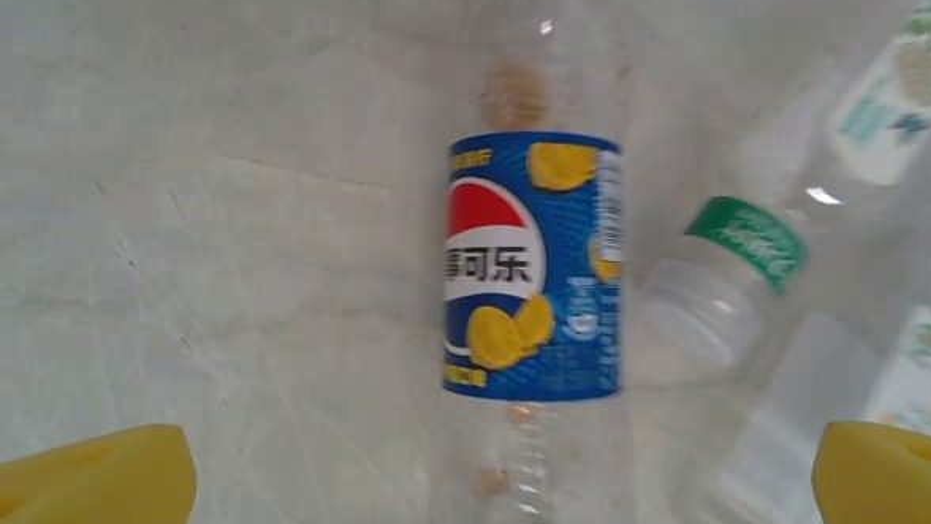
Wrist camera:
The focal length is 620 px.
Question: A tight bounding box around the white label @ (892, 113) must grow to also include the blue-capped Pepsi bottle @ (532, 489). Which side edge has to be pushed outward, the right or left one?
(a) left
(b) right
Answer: a

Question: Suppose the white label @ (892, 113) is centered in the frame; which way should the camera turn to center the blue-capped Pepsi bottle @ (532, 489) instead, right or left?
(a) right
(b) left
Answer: b

